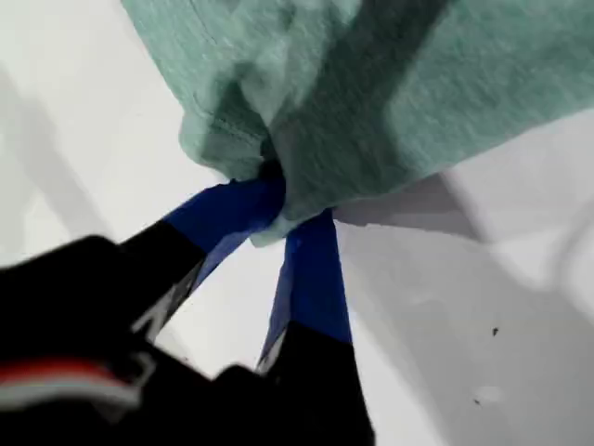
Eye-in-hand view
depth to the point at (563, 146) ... 0.106 m
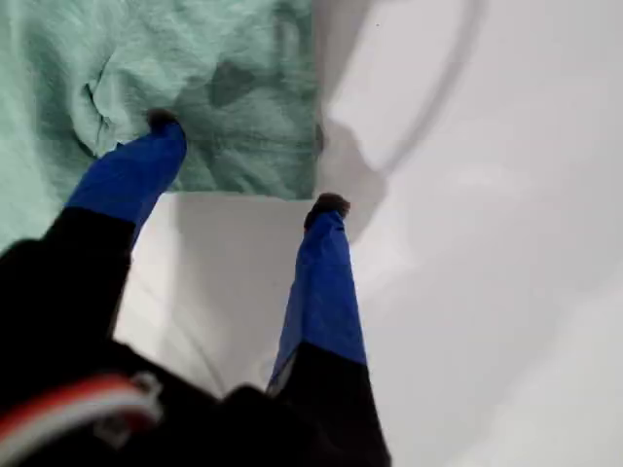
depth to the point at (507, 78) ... 0.180 m
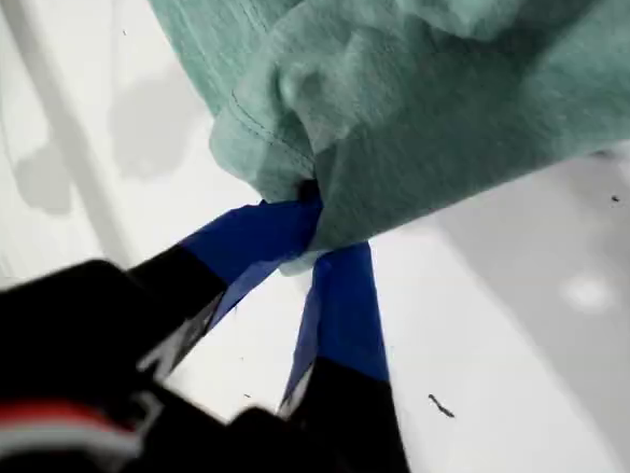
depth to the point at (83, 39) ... 0.254 m
